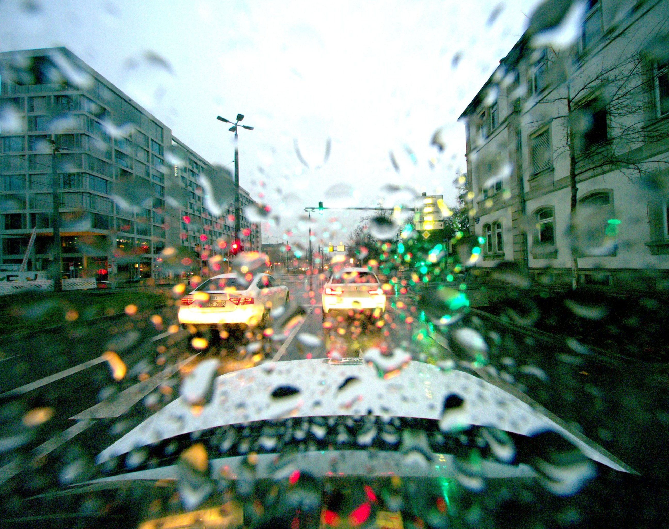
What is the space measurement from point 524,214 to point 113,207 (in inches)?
2336

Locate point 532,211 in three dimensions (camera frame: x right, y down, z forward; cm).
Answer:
(982, -255, 1271)

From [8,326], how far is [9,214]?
184 ft

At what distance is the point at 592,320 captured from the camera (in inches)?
196

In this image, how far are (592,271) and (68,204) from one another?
203 ft

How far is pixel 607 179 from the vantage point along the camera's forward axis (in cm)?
905

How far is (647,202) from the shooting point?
787 centimetres

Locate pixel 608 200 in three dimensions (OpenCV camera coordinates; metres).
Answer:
(9.56, -2.19, 8.88)

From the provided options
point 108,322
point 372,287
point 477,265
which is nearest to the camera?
point 372,287

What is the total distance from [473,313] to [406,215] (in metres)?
10.0

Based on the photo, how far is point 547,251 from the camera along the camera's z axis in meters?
11.8

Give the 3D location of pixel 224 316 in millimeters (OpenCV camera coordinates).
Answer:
(-2375, 1092, 5176)

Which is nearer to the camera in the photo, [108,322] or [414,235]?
[108,322]

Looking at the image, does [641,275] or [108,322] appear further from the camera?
[641,275]

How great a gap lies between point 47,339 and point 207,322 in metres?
4.12

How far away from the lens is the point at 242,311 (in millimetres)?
5248

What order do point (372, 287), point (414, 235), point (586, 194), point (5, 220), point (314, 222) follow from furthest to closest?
point (314, 222), point (5, 220), point (414, 235), point (586, 194), point (372, 287)

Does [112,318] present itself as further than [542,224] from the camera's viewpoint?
No

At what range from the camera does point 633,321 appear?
4.73 metres

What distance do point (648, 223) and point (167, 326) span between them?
13.7 metres

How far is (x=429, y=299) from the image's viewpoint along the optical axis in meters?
11.3

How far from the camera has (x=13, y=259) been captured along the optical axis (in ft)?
146

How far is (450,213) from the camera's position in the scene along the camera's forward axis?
51.7ft
